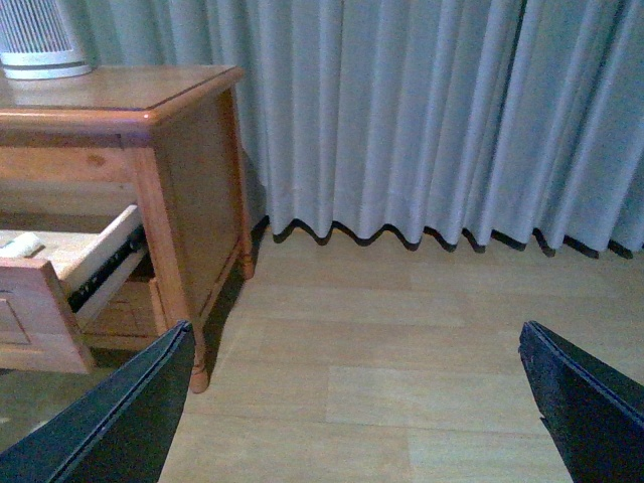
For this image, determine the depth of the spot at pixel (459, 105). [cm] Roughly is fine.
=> It's 95 cm away.
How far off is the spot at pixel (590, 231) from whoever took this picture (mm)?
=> 1086 mm.
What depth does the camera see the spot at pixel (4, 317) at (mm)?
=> The spot at pixel (4, 317) sits about 384 mm away.
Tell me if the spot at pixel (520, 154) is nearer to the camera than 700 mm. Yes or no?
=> No
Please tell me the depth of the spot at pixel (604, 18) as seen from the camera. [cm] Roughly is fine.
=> Roughly 84 cm from the viewpoint.
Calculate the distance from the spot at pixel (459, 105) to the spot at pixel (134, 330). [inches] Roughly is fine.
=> Just about 33 in.
